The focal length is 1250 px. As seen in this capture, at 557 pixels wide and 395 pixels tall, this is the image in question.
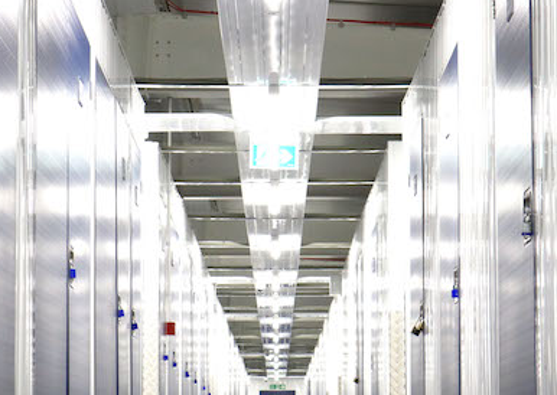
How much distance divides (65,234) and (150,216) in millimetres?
5427

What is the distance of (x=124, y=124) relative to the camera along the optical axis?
11.0m

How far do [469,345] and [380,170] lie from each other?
24.7 feet

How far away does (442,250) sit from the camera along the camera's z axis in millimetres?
9684

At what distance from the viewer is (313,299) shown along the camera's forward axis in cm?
2996

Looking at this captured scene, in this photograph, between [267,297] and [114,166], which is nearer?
[114,166]

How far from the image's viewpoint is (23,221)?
655 centimetres

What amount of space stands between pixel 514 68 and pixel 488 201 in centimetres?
108

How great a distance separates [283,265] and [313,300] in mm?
8699

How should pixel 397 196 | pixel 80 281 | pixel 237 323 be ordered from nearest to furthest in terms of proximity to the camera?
pixel 80 281 < pixel 397 196 < pixel 237 323

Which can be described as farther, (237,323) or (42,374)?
(237,323)

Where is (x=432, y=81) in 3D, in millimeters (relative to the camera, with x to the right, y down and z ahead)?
(1270, -957, 10452)

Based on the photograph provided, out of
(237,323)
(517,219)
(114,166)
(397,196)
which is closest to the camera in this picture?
(517,219)

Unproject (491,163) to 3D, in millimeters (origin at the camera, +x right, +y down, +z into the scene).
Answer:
(1286, -203, 7613)

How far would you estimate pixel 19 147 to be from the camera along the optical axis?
645 cm

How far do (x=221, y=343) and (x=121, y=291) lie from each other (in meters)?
19.4

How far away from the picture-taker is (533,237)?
630 cm

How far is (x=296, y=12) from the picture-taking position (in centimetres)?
915

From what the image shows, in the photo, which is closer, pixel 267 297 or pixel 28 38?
pixel 28 38

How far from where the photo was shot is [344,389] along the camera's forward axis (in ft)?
76.7

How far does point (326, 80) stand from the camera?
12802mm

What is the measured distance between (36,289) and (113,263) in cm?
323

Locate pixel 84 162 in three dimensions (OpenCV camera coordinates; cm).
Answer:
(-133, -24, 861)
